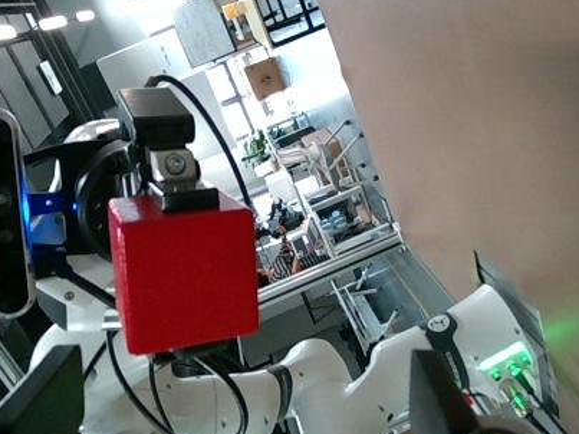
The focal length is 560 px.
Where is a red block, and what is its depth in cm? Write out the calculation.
Position in the image: (186, 270)
Edges: (115, 276), (255, 268)
Size in the image = √((255 − 115)² + (276 − 268)²) = 140 px
Physical size ≈ 6.2 cm
Depth = focal length × physical size ÷ size in the image = 560 × 6.2 ÷ 140 = 24.8 cm
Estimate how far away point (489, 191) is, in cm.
79.5
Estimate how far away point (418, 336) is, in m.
0.901
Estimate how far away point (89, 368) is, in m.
0.657
